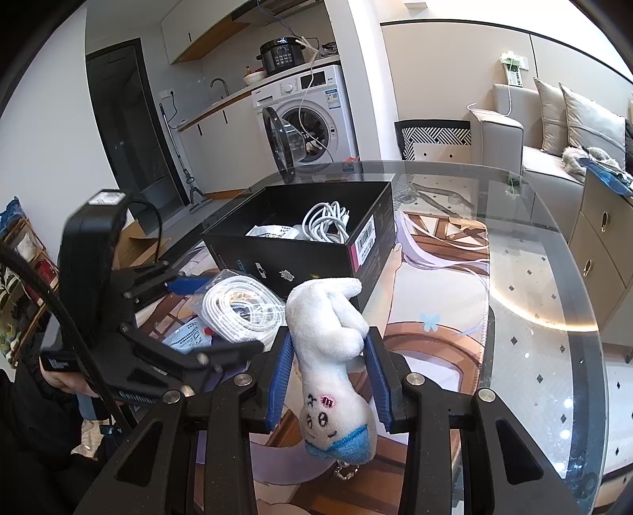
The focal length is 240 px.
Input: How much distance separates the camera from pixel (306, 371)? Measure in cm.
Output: 10.2 cm
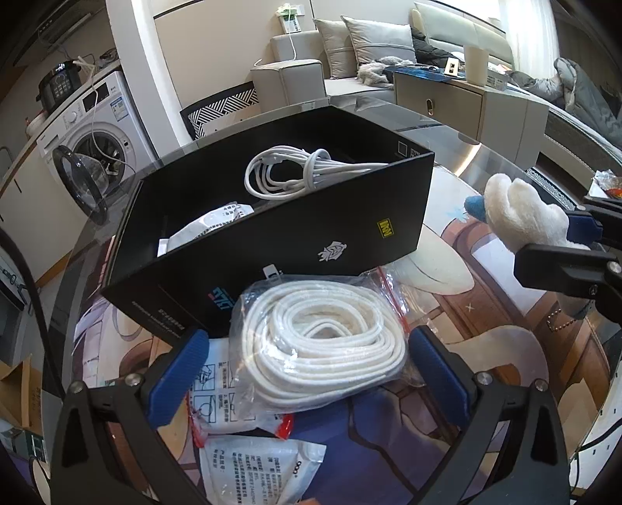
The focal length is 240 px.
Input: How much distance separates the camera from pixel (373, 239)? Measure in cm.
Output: 12.7 cm
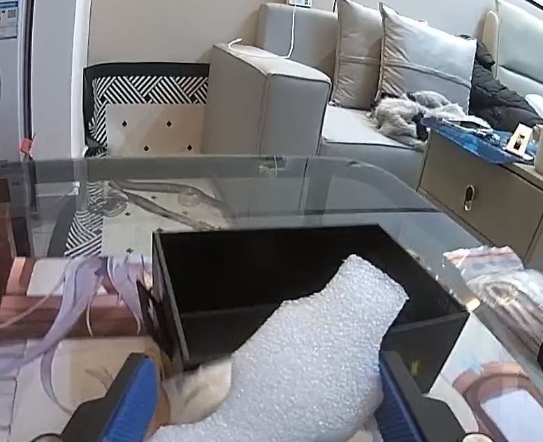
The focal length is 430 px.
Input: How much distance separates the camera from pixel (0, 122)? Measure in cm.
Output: 105.0 cm
